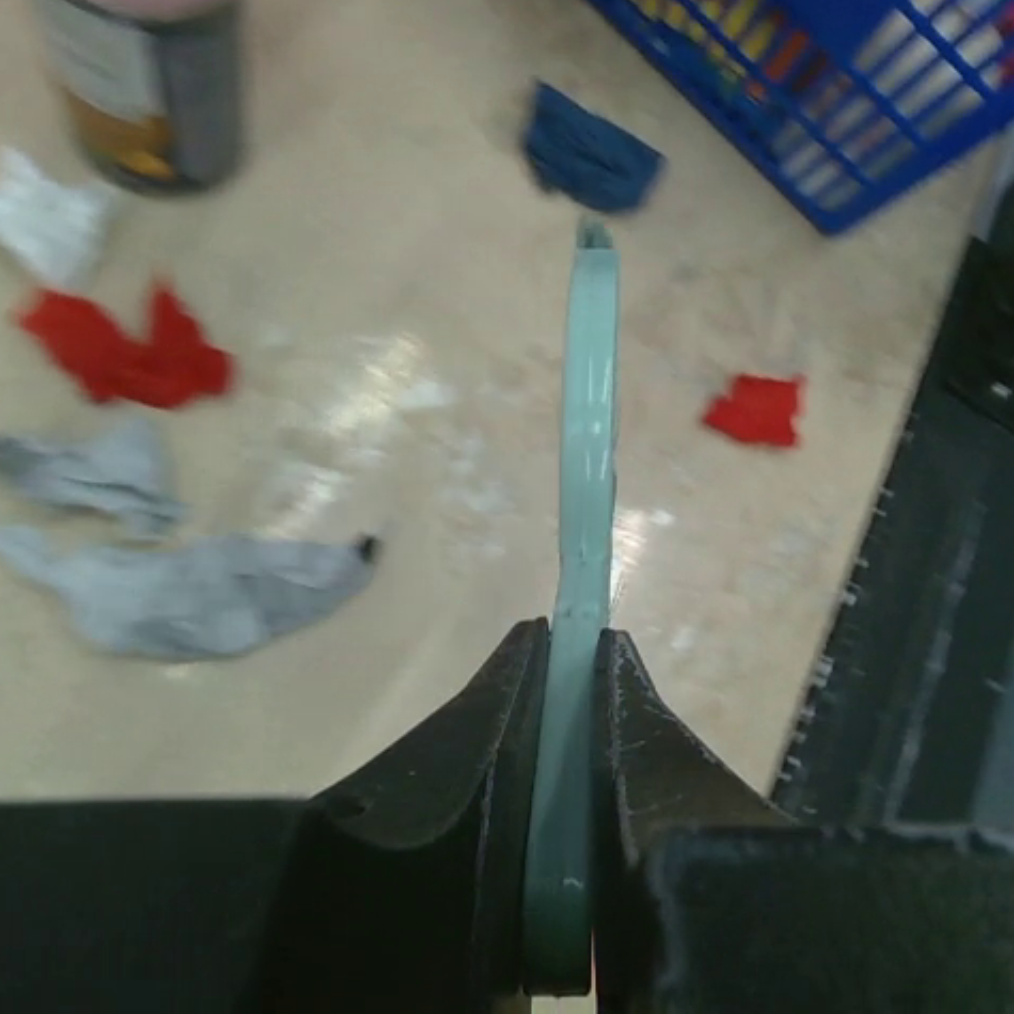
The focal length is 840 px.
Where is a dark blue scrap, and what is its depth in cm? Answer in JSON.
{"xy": [583, 159], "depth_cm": 44.5}
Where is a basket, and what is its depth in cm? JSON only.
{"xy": [848, 90], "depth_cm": 43.0}
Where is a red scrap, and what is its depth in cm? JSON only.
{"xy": [758, 410], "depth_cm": 46.3}
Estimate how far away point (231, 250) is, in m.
0.376
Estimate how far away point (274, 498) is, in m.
0.356
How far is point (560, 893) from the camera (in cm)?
10.3
